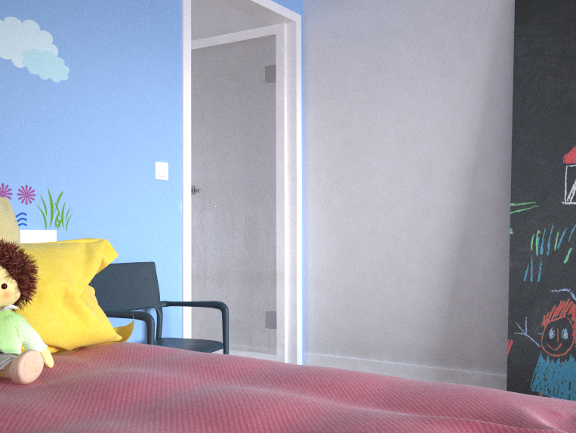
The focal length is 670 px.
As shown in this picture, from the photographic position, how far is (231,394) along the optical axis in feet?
4.20

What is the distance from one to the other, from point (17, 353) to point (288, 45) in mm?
2946

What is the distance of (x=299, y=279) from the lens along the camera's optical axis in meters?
4.01

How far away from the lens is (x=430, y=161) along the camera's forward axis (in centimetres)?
363

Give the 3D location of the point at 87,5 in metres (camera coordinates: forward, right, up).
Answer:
(2.77, -0.83, 0.87)

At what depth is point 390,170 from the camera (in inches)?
148

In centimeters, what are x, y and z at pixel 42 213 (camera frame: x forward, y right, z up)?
(257, -94, 1)

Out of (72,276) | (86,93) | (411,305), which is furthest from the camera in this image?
(411,305)

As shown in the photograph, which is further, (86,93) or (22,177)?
(86,93)

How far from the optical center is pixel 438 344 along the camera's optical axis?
357cm

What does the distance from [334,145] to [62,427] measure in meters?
3.04

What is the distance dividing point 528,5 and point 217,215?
216cm

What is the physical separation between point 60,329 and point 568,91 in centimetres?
254

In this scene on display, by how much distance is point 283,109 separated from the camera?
404 cm

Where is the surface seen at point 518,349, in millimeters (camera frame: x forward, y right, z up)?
(3136, 1085, -627)

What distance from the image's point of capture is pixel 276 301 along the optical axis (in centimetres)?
403

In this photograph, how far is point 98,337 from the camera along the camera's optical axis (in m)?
1.87

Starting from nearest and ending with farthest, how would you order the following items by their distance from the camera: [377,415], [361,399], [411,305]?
[377,415]
[361,399]
[411,305]

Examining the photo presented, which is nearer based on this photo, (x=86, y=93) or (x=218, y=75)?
(x=86, y=93)

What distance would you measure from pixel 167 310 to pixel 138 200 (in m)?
0.53

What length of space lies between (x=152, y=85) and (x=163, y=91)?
0.07m

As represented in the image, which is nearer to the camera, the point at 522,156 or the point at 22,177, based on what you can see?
the point at 22,177

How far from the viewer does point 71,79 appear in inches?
106
